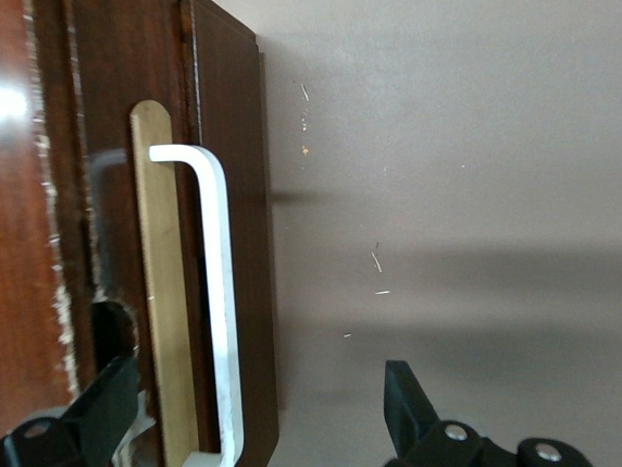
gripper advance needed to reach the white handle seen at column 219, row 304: 2.8 cm
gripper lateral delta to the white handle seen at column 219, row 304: 2.1 cm to the left
